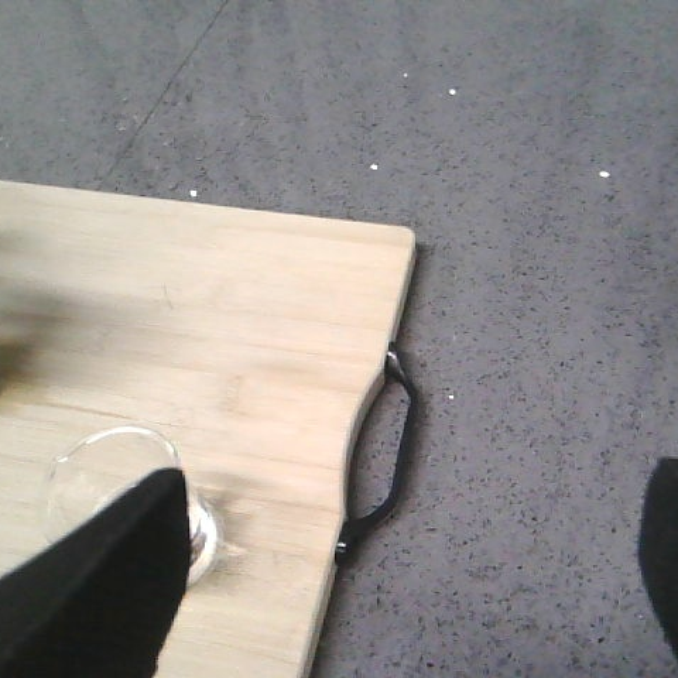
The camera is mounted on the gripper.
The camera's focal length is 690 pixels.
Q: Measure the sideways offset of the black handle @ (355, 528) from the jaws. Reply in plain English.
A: 29 millimetres left, approximately.
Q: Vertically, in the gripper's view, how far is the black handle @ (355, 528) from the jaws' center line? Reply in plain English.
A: Offset is 117 millimetres down.
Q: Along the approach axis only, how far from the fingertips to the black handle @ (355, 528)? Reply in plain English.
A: Estimated 152 millimetres.
